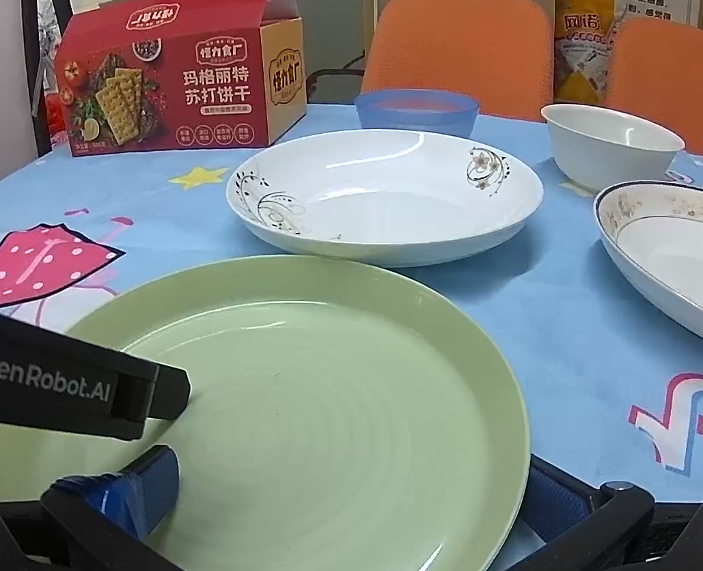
Could you estimate how far the surface at 628,85 is from the camera, in cm? Answer: Around 80.0 cm
Distance of the surface at 9,511 from the lens, in cm? Answer: Around 7.1 cm
Give me the direct distance from the surface at 520,110 to the surface at 628,85. Use cm. Answer: Around 22.7 cm
What's the length of the vector from the surface at 426,199 to the surface at 613,544, in cm? Answer: Around 27.8 cm
Which is nearer to us in this shot, the surface at 479,59 or the surface at 613,544? Answer: The surface at 613,544
the camera and the surface at 557,63 less than 60 cm apart? True or false? Answer: False
